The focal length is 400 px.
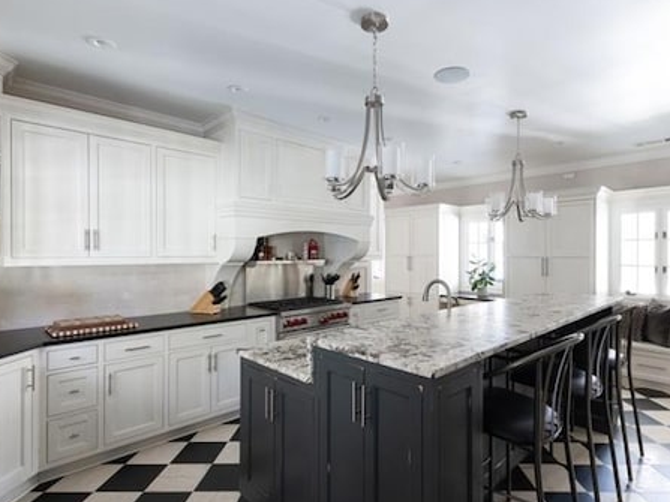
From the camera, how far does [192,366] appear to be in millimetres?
3240

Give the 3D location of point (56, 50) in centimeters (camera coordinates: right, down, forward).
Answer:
(-169, -122, 263)

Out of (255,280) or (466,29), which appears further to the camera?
(255,280)

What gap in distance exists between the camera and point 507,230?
17.9ft

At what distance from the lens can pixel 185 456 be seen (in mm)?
2920

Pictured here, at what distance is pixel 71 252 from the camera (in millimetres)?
2973

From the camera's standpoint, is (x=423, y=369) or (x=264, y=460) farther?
(x=264, y=460)

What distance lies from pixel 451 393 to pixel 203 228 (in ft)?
9.53

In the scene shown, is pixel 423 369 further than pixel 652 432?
No

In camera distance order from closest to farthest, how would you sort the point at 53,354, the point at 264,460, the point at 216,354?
the point at 264,460, the point at 53,354, the point at 216,354

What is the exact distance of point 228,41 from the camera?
2.46 metres

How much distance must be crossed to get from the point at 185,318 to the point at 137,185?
44.5 inches

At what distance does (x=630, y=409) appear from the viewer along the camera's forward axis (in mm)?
3516

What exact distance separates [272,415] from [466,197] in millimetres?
5457

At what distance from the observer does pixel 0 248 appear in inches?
106

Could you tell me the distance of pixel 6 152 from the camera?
2.72 metres

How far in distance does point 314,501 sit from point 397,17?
239 centimetres

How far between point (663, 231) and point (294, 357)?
4.81 meters

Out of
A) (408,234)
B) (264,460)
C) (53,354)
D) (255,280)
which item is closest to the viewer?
(264,460)

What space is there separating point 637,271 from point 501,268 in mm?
1796

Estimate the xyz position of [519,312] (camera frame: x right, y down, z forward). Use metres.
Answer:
(1.20, 0.40, 2.53)

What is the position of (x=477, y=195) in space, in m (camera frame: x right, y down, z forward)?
(2.31, -0.88, 6.39)

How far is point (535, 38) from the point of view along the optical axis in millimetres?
2304
